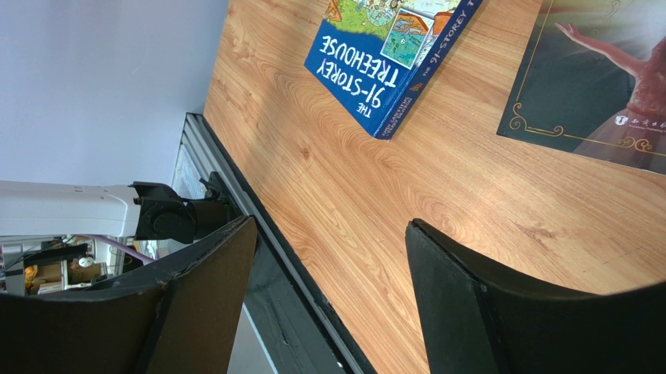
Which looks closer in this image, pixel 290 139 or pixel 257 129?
pixel 290 139

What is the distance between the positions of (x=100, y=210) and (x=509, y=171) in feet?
1.484

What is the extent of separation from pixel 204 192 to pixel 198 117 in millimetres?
179

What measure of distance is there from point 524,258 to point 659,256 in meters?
0.065

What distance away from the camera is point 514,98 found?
21.9 centimetres

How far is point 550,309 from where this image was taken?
5.0cm

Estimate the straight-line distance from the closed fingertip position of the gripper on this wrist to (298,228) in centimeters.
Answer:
27.9

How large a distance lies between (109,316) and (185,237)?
46.7 cm

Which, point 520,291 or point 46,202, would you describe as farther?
point 46,202

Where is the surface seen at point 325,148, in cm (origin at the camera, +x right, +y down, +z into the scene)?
(-0.3, -4.3, 38.2)

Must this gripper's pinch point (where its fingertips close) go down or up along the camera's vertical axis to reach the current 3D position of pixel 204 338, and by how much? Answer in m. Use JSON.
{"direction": "down", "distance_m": 0.027}

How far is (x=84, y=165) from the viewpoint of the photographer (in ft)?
2.308

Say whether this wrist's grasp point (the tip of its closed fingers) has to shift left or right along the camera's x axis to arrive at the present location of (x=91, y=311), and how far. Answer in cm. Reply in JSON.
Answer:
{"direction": "left", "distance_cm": 3.6}

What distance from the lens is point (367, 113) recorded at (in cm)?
29.9

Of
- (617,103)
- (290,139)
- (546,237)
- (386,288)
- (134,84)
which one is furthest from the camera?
(134,84)

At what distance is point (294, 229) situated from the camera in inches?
16.90

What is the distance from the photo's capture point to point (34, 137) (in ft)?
2.043

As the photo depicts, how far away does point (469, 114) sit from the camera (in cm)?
25.2

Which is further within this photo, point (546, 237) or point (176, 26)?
point (176, 26)

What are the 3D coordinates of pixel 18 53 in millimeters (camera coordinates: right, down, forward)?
(-500, -213, 536)

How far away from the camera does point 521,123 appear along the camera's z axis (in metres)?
0.216

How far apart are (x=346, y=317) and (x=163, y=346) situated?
0.307 m

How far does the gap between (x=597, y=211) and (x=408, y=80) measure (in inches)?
6.07

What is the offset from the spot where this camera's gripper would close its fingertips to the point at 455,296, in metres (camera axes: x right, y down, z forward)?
(0.035, 0.013, -0.060)

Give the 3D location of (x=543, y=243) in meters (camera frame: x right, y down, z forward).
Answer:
(0.138, 0.037, 0.214)

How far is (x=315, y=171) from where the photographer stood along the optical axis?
1.299 feet

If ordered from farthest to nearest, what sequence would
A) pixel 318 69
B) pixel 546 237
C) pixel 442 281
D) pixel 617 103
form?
pixel 318 69, pixel 546 237, pixel 617 103, pixel 442 281
